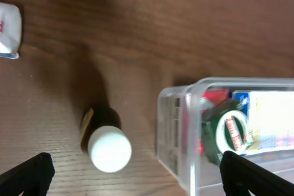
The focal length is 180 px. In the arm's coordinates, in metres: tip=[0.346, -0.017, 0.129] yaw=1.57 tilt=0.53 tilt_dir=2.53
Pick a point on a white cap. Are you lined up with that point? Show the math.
White cap: pixel (105, 144)
Going straight down, the gripper lands at: (118, 146)
Offset right in the image ≈ -0.009 m
Offset up in the image ≈ 0.002 m
Image right, in the arm's axes = (cos(yaw), sin(yaw)) = (cos(1.57), sin(1.57)) = (0.001, 1.000)
Image up, in the arm's axes = (-sin(yaw), cos(yaw)) = (-1.000, 0.001)
Move = offset right × image right + offset up × image up = -0.009 × (0.001, 1.000) + 0.002 × (-1.000, 0.001) = (-0.002, -0.009) m
Target = tip + move = (0.346, -0.017) + (-0.002, -0.009) = (0.344, -0.026) m
Length of the move = √((-0.002)² + (-0.009)²) = 0.009 m
Lined up (within 0.02 m)? 0.009 < 0.02, so yes
